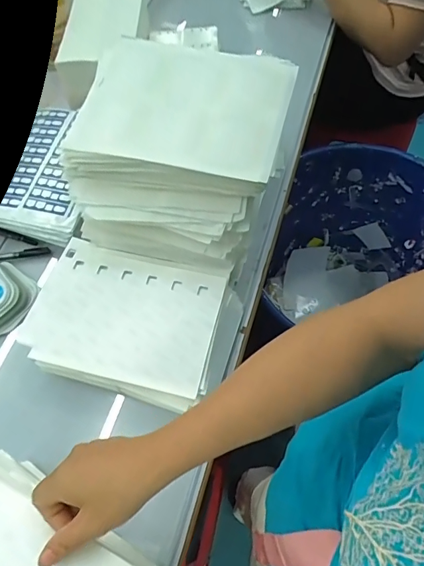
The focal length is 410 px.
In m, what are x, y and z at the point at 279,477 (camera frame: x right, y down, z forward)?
(0.073, 0.208, 0.442)

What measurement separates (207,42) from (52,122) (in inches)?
13.36

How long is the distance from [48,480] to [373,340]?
0.279 meters

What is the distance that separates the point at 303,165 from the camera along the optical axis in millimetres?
1020

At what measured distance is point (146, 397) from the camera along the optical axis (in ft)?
1.702

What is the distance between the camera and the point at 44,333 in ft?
1.788

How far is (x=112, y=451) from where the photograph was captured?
0.330 meters

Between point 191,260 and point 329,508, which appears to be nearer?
point 329,508

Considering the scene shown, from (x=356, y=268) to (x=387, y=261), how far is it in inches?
4.27

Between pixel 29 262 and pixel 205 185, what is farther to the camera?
pixel 29 262

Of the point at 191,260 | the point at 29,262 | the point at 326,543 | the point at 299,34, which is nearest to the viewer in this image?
the point at 326,543

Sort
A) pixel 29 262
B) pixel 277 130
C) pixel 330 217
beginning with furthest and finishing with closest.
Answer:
pixel 330 217
pixel 29 262
pixel 277 130

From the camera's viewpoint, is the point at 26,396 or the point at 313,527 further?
the point at 26,396

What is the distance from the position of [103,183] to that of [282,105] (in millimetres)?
261

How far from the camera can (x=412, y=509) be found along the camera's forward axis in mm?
233

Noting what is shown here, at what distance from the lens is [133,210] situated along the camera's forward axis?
0.555m

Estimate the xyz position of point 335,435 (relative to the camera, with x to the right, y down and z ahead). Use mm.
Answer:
(118, 146, 395)

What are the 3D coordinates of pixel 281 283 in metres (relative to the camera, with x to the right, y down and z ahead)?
(0.223, 0.003, 1.315)

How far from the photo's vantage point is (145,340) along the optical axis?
54.1 cm

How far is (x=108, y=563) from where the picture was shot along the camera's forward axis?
34.0 centimetres

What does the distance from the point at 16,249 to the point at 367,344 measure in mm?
577

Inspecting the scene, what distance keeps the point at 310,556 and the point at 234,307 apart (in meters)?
0.324

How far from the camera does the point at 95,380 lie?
20.87 inches
